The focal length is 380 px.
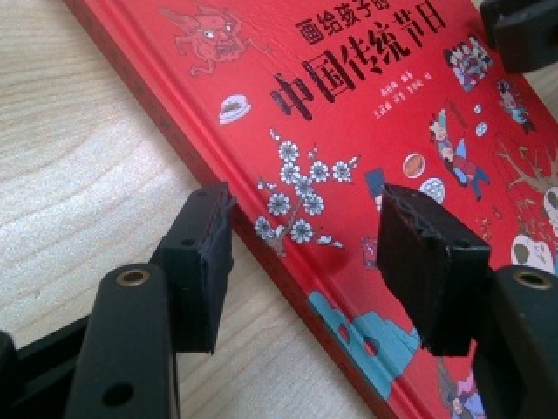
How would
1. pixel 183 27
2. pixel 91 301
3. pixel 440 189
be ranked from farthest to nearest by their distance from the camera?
pixel 440 189 → pixel 183 27 → pixel 91 301

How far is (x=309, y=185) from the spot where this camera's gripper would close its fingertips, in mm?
12

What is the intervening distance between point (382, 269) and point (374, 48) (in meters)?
0.09

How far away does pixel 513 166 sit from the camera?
0.568 feet

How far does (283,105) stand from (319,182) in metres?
0.03

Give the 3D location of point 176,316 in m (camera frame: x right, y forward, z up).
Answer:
(-0.020, 0.072, -0.020)

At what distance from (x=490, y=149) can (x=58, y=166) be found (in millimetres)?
167

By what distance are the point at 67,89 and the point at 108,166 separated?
0.03 meters

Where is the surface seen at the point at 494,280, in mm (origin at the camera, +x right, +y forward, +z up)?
(37, 66, -12)

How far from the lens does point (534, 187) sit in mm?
177

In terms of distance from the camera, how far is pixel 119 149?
4.11 inches

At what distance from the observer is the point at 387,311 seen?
110mm

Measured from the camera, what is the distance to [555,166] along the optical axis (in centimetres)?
19.1

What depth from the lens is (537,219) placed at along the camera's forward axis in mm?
171

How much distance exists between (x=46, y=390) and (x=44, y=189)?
5.4cm

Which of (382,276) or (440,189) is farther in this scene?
(440,189)

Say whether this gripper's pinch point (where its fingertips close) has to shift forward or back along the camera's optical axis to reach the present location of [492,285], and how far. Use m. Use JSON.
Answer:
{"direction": "back", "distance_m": 0.046}

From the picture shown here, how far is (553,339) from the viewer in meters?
0.05

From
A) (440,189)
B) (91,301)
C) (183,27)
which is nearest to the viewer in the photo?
(91,301)

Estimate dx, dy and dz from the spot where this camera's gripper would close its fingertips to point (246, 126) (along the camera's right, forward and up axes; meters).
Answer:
(-0.016, 0.002, 0.027)

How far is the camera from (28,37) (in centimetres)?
10.2

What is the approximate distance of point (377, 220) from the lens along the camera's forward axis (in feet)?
0.39

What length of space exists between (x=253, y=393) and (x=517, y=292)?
0.07 m

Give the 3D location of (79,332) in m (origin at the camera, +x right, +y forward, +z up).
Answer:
(-0.036, 0.066, -0.022)

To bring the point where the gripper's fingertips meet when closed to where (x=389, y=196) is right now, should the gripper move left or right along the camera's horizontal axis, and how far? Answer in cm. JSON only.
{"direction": "right", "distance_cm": 2.1}

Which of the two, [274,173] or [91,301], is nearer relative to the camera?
[91,301]

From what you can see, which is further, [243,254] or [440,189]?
[440,189]
